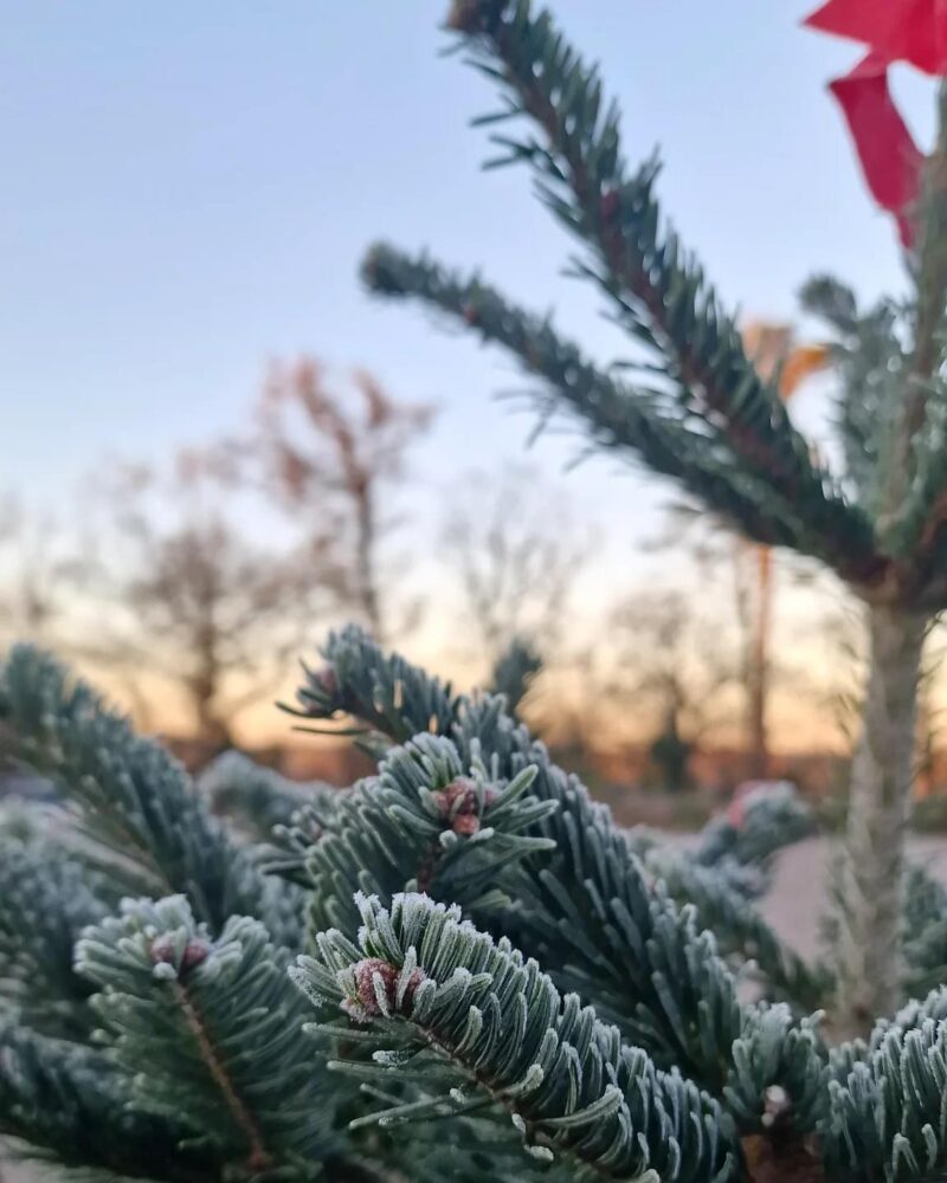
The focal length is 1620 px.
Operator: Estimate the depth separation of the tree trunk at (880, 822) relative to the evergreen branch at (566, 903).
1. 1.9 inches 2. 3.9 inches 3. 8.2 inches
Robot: 2
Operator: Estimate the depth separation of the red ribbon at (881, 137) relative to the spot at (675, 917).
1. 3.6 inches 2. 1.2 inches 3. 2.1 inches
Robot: 1
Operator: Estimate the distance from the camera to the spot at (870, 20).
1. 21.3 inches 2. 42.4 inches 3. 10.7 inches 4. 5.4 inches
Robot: 1
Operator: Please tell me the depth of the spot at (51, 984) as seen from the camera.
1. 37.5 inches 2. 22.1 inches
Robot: 2
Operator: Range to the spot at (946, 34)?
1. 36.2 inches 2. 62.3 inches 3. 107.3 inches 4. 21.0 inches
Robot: 4
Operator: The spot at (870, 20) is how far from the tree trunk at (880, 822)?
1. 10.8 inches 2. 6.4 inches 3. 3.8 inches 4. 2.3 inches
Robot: 1
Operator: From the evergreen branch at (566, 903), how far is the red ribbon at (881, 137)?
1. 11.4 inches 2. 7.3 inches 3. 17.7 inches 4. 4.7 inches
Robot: 1
